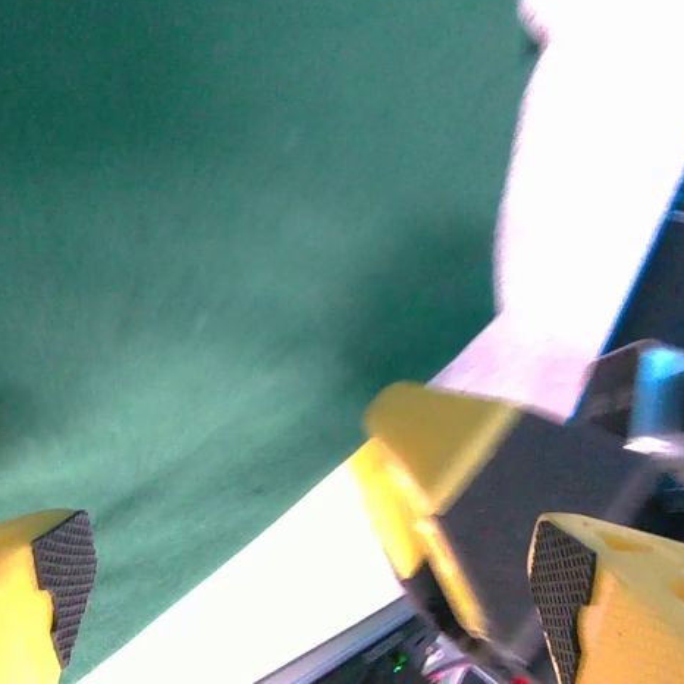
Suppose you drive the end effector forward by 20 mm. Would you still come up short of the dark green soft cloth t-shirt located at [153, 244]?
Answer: Yes.
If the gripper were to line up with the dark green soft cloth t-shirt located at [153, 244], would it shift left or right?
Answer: Left.
